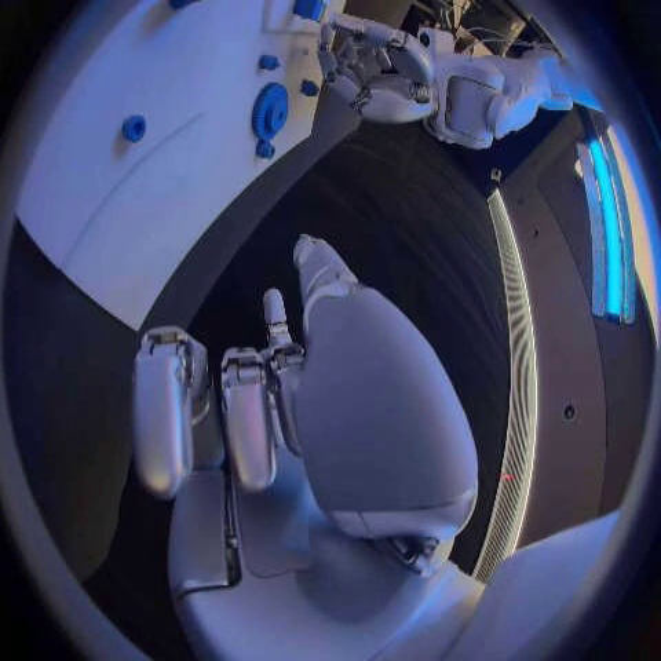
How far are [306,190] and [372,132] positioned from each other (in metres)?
0.884

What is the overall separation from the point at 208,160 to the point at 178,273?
113 millimetres

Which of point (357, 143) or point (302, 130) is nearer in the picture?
point (302, 130)

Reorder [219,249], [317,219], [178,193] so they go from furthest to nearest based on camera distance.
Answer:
[317,219] > [219,249] > [178,193]

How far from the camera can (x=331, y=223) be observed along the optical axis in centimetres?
80.9

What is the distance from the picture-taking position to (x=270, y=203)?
33.5 centimetres

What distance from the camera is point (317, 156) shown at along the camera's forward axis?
40.6 centimetres

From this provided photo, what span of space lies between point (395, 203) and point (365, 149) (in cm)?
40.2

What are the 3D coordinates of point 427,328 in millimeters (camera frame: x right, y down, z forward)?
(515, -13, 867)

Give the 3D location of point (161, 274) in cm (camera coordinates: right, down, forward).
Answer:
(-18.0, -5.0, 15.7)

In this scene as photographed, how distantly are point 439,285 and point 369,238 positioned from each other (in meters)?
0.484

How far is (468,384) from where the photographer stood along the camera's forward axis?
905 mm

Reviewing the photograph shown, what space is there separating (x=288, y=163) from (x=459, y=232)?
58.06 inches

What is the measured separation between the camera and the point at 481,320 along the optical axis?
3.460 ft

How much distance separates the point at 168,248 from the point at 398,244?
98.7cm

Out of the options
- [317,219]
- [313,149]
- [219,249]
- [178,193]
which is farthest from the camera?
[317,219]

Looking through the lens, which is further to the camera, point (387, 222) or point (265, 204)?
point (387, 222)

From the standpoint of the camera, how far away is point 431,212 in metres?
1.094

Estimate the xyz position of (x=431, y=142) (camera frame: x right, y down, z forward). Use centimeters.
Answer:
(117.3, -167.3, 147.2)

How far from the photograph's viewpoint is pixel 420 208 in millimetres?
1056

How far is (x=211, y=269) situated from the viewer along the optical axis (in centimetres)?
25.9

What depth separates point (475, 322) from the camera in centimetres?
102.4

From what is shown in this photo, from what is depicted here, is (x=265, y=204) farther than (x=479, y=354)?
No
